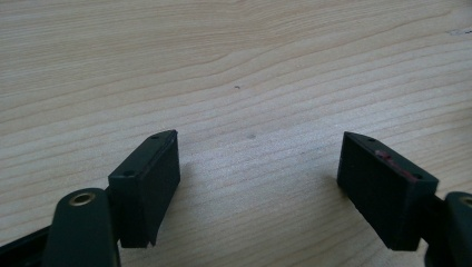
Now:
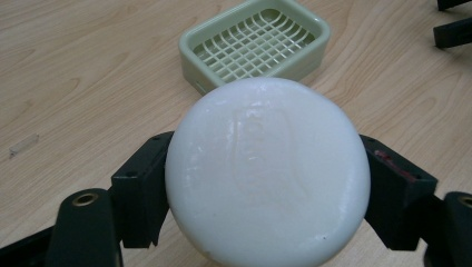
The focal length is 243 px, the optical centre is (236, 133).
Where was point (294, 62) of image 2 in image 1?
out of view
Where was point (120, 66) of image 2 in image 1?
out of view
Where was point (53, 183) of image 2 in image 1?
[303, 28]
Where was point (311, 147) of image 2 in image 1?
out of view
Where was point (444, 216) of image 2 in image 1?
on the gripper
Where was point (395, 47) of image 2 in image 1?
out of view
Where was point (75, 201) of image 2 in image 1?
on the gripper
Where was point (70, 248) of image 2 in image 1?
on the gripper
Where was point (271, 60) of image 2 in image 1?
out of view
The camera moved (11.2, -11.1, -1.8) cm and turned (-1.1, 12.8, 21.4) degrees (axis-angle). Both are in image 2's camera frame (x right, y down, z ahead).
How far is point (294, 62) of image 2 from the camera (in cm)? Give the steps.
Same point in image 1: out of view, so can't triangulate
Depth by eye ≈ 19.2 cm
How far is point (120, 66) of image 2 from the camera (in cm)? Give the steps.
Same point in image 1: out of view, so can't triangulate
Depth by eye ≈ 22.8 cm
